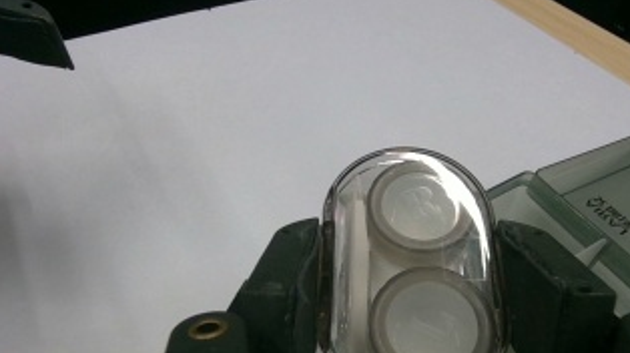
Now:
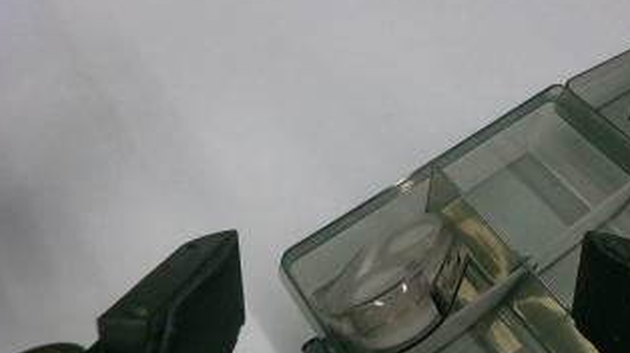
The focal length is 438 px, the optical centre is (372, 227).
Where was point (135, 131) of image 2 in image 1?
[169, 181]
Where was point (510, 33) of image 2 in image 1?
[492, 131]
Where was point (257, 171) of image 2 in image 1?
[273, 223]
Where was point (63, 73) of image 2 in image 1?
[110, 128]
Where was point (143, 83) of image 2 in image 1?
[180, 142]
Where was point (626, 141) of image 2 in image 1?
[583, 219]
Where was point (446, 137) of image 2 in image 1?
hidden
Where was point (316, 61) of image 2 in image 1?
[330, 139]
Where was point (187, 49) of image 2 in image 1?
[221, 119]
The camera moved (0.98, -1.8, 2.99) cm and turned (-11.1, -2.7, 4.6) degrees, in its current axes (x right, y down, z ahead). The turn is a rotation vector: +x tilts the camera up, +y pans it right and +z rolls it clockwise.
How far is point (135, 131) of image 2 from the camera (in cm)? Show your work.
In image 1: (169, 181)
Lens distortion: small
Without the rotation = (169, 181) rotated by (11.1, 2.7, -4.6) degrees = (180, 111)
Parallax in x = 180 - 135 = 45 px
Pixels from centre = 180 - 372 = -192 px
Depth = (focal length * move right - pixels from centre * move ahead) / parallax = (438 * 0.98 - (-192) * 2.99) / 45 = (429.24 - (-574.08)) / 45 = 1003.32 / 45 = 22.3 cm
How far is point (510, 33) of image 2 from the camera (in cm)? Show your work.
In image 1: (492, 131)
Lens distortion: small
Without the rotation = (492, 131) rotated by (11.1, 2.7, -4.6) degrees = (511, 24)
Parallax in y = 24 - 33 = -9 px, too small to triangulate
Depth by eye ≈ 24.7 cm
